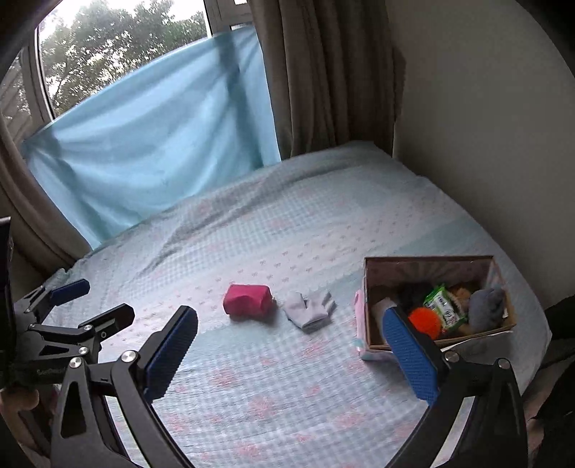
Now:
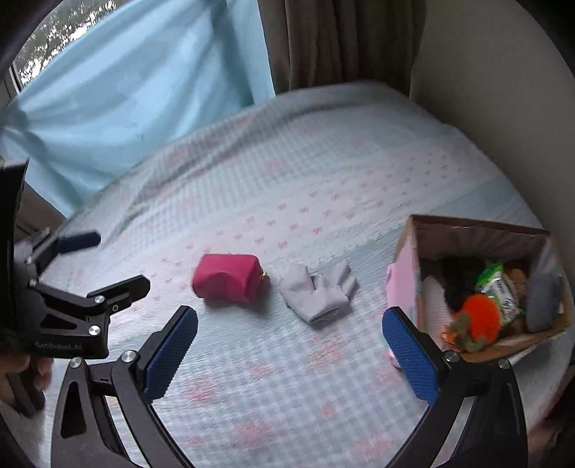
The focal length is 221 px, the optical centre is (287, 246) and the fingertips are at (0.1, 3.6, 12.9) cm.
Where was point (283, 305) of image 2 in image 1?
[285, 319]
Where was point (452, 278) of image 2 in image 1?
[404, 298]
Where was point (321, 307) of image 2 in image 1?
[309, 318]
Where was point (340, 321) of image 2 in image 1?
[323, 328]
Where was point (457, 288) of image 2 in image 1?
[407, 305]
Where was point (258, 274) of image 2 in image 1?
[269, 298]
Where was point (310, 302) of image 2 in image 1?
[303, 315]
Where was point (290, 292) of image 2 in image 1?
[290, 309]
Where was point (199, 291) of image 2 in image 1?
[228, 310]
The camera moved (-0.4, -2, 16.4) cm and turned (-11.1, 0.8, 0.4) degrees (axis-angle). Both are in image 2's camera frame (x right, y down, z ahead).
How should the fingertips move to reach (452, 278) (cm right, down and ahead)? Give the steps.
Match in image 1: (404, 298)
Lens distortion: too large to triangulate
Depth by eye ≈ 25.2 cm
Right of the camera ≈ 23.9 cm
Down from the camera ≈ 4.6 cm
From the fingertips = (right, down, depth) - fingertips = (23.9, 4.6, 25.2) - (0.1, 3.6, 12.9) = (23.8, 1.0, 12.3) cm
Would closing now pinch that exact spot? no
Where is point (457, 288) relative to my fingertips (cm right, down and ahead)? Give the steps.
Match in image 1: (407, 305)
Lens distortion: too large to triangulate
Depth by eye ≈ 23.6 cm
Right of the camera ≈ 23.6 cm
Down from the camera ≈ 5.8 cm
From the fingertips = (right, down, depth) - fingertips = (23.6, 5.8, 23.6) - (0.1, 3.6, 12.9) = (23.5, 2.2, 10.7) cm
Would closing now pinch that exact spot? no
